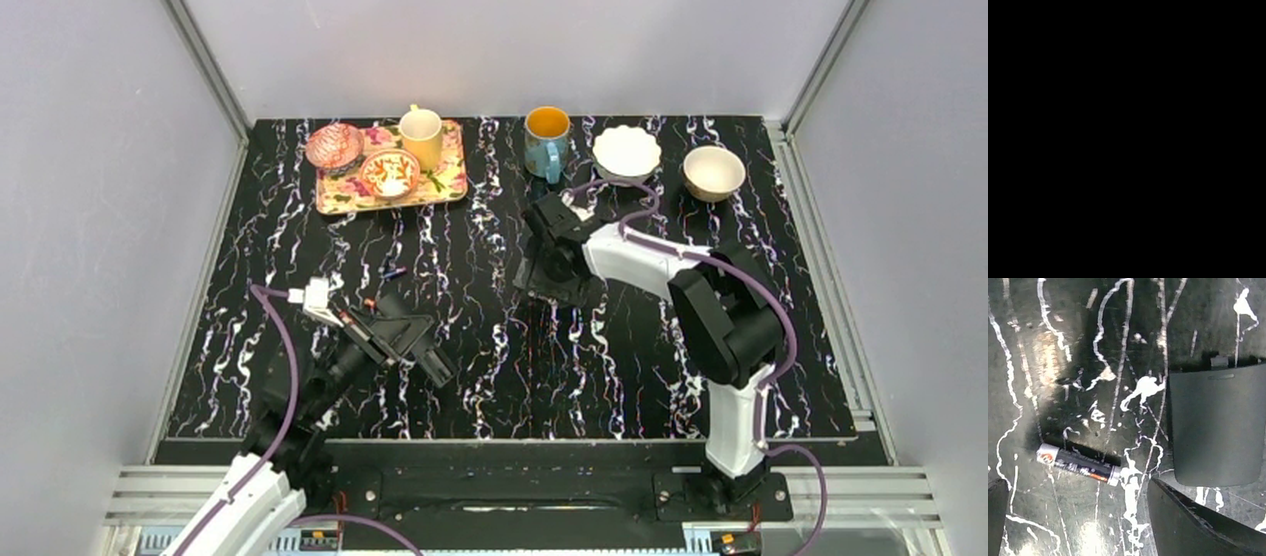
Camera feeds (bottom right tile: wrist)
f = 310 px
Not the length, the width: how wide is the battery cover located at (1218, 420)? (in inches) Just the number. 1.6
